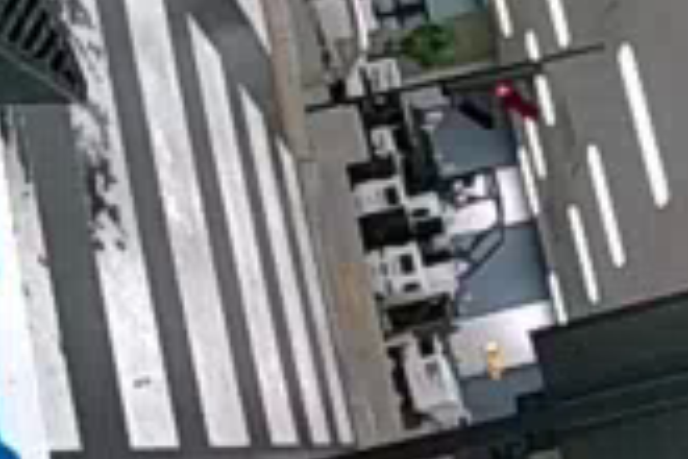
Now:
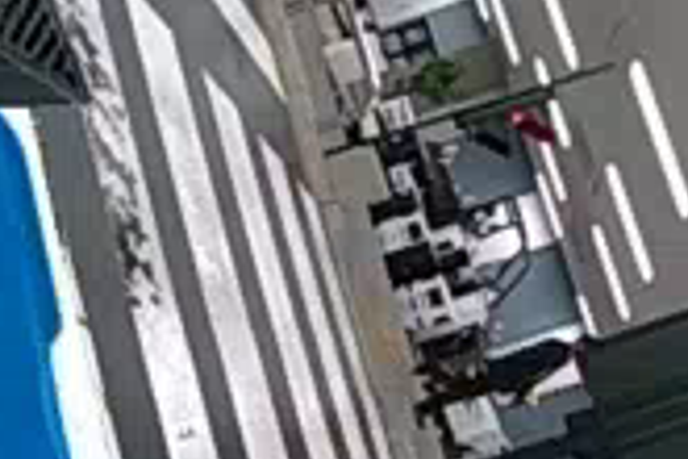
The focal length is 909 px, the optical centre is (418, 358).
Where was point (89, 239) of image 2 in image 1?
[56, 174]
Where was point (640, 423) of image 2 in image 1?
[588, 409]
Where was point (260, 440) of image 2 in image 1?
[217, 394]
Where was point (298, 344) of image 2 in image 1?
[263, 300]
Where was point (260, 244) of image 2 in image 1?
[233, 196]
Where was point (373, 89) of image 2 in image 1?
[360, 48]
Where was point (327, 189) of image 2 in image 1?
[306, 146]
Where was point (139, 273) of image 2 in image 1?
[106, 217]
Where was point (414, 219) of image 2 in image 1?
[392, 183]
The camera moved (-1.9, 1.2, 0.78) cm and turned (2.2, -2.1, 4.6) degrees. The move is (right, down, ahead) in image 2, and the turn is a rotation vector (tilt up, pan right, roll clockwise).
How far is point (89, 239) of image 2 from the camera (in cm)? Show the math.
Same point in image 1: (56, 174)
Lens distortion: small
Without the rotation = (56, 174) rotated by (-2.2, 2.1, -4.6) degrees = (84, 240)
Disparity in x = 84 - 89 = -5 px, too small to triangulate
Estimated depth: about 261.4 cm
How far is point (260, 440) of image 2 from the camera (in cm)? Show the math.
Same point in image 1: (217, 394)
Lens distortion: small
Without the rotation = (217, 394) rotated by (-2.2, 2.1, -4.6) degrees = (256, 443)
Disparity in x = 256 - 260 = -4 px, too small to triangulate
Estimated depth: about 361.5 cm
